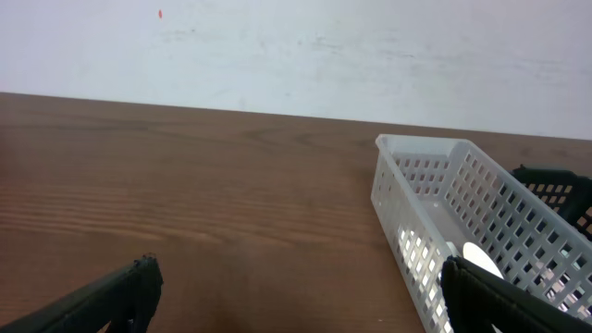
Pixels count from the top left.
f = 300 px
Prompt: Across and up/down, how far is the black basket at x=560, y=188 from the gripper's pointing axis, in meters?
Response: right: 0.321 m and down: 0.112 m

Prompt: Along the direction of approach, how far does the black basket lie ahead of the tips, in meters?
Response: 0.246 m

